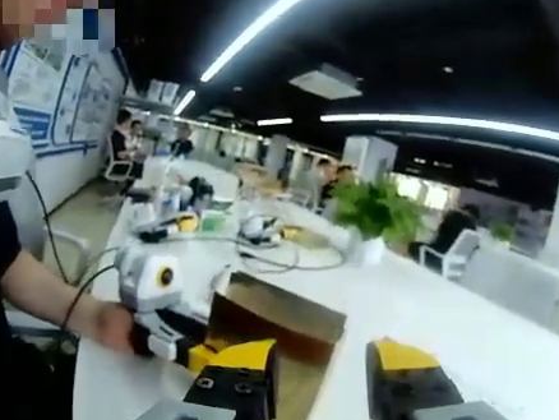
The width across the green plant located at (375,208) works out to 0.193 metres.
